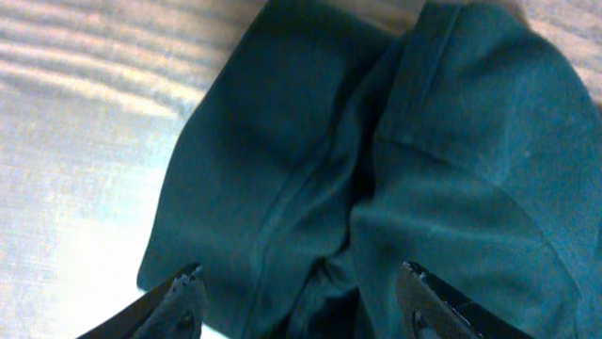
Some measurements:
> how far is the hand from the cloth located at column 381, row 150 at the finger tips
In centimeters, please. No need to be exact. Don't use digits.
Eight centimetres
